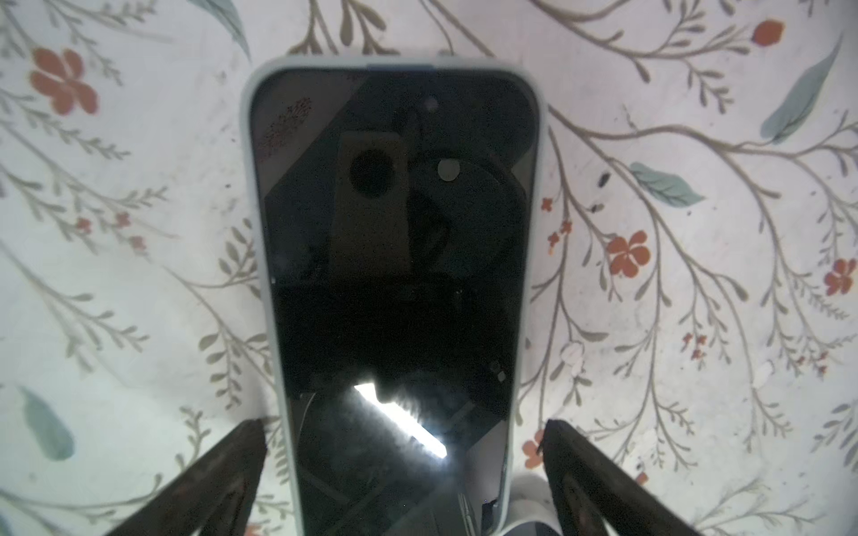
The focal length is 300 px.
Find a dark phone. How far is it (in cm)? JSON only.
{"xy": [394, 155], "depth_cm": 8.0}
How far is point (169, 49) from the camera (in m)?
0.073
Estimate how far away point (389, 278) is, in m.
0.088
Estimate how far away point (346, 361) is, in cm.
9.2
